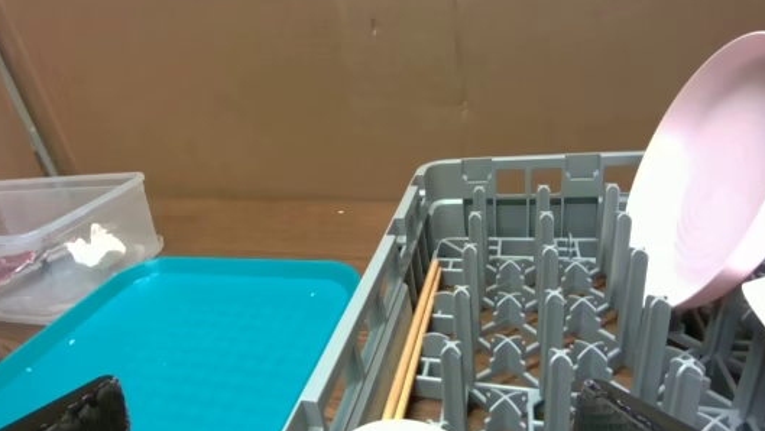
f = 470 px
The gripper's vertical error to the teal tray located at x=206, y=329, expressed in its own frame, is 19.9 cm down.
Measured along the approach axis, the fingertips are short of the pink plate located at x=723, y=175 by 22.3 cm.
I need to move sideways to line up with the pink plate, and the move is 24.5 cm right.
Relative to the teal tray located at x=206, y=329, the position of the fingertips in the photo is lower.
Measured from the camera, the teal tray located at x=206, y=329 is 44.6 cm away.
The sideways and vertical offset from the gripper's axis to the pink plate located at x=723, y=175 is 24.5 cm right and 2.2 cm down.
